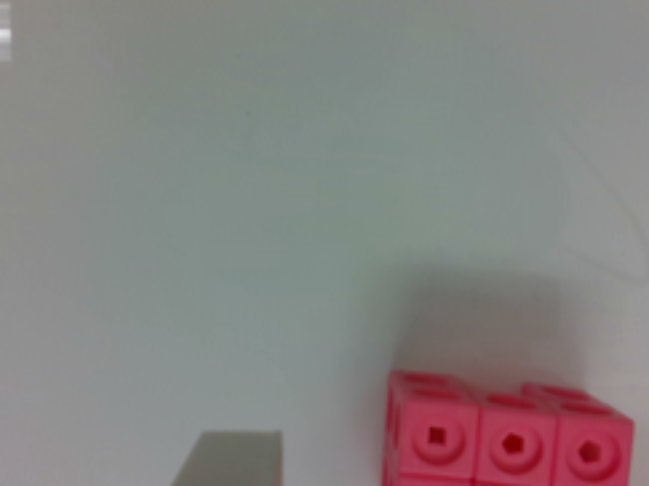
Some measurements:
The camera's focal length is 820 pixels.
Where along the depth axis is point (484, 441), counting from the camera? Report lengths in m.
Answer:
It's 0.210 metres away.
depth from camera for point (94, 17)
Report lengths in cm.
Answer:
Maybe 24.6 centimetres.
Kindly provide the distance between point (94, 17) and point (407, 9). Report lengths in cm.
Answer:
~9.3 centimetres
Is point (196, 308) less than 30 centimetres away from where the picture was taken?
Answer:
Yes
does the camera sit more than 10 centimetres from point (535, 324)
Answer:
Yes
